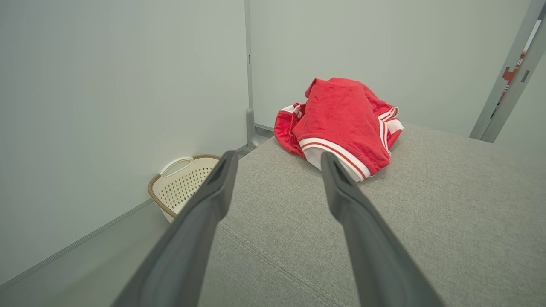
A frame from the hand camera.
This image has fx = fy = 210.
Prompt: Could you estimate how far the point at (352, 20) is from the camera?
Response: around 29.1 inches

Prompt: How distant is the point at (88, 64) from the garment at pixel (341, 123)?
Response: around 20.3 inches

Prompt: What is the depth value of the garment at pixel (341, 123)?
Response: around 12.1 inches

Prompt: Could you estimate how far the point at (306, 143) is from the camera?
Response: around 12.2 inches

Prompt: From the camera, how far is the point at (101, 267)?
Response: around 19.2 inches

